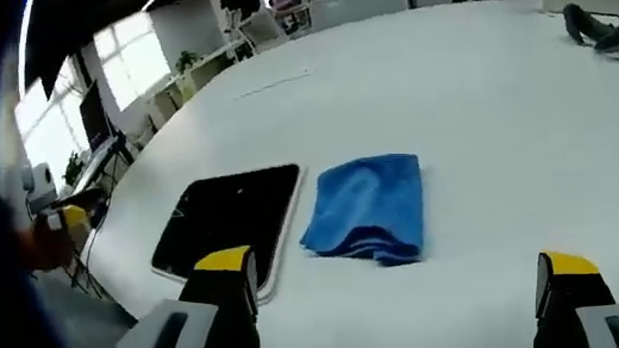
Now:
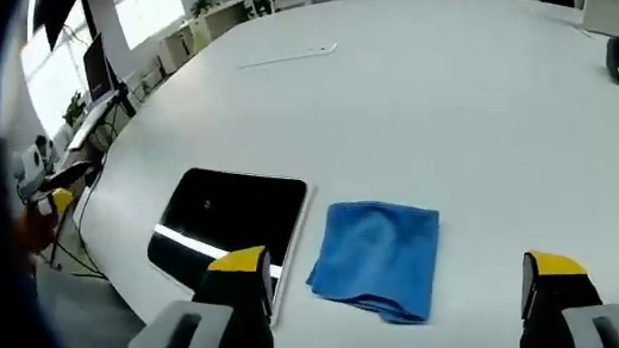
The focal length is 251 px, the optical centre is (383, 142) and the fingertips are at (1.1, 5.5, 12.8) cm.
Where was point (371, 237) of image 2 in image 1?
[358, 188]
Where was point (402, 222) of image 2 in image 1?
[386, 170]
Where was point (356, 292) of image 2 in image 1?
[347, 233]
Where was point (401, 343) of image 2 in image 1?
[397, 282]
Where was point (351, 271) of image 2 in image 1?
[342, 221]
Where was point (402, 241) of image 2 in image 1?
[387, 186]
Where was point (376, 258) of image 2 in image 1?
[365, 200]
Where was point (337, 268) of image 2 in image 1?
[328, 223]
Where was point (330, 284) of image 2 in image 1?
[322, 238]
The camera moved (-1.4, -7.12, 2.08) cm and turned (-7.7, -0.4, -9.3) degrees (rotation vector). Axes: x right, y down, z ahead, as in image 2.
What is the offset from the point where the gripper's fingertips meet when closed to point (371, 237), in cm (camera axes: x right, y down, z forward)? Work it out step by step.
Match in image 1: (358, 188)
Lens distortion: small
Corrected for the turn = (358, 188) rotated by (7.7, 0.4, 9.3) degrees = (356, 149)
Shift in y = 149 - 237 = -88 px
Pixels from centre = 149 - 142 = 7 px
Depth = (focal length * move down - pixels from centre * move ahead) / shift = (251 * (-7.12) - 7 * 2.08) / (-88) = (-1787.12 - 14.56) / (-88) = -1801.68 / (-88) = 20.5 cm
Right of the camera ~ -1.0 cm
Down from the camera ~ 8.1 cm
Offset = (right, down, depth) - fingertips = (-1.0, 8.1, 20.5) - (1.1, 5.5, 12.8) = (-2.1, 2.6, 7.7) cm
Would closing now pinch that exact spot? no
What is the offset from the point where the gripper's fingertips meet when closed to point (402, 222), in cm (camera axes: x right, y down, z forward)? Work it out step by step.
Match in image 1: (386, 170)
Lens distortion: small
Corrected for the turn = (386, 170) rotated by (7.7, 0.4, 9.3) degrees = (386, 137)
Shift in y = 137 - 222 = -85 px
Pixels from centre = 137 - 142 = -5 px
Depth = (focal length * move down - pixels from centre * move ahead) / shift = (251 * (-7.12) - (-5) * 2.08) / (-85) = (-1787.12 - (-10.4)) / (-85) = -1776.72 / (-85) = 20.9 cm
Right of the camera ~ 1.7 cm
Down from the camera ~ 6.9 cm
Offset = (right, down, depth) - fingertips = (1.7, 6.9, 20.9) - (1.1, 5.5, 12.8) = (0.6, 1.4, 8.1) cm
Would closing now pinch that exact spot? no
